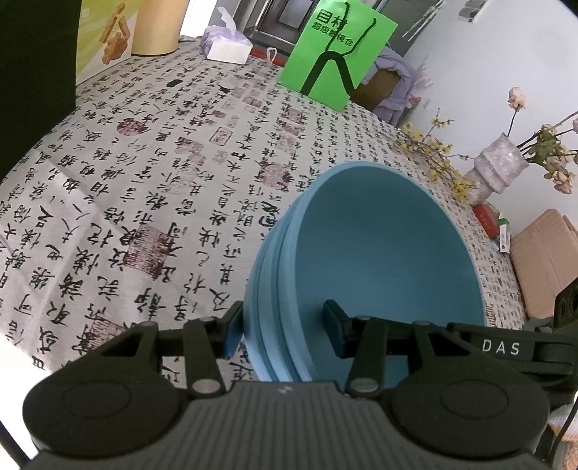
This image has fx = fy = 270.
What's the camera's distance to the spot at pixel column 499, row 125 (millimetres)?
I'd estimate 1040 millimetres.
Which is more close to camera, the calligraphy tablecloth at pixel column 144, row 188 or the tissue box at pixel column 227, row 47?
The calligraphy tablecloth is nearer.
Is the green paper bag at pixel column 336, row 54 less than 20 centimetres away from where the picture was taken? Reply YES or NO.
NO
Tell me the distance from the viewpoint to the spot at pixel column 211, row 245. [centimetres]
The spot at pixel column 211, row 245 sits about 27.8 centimetres away.
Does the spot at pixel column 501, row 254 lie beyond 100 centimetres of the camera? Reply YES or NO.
NO
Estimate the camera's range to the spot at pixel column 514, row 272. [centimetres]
Somewhere near 66.2 centimetres.
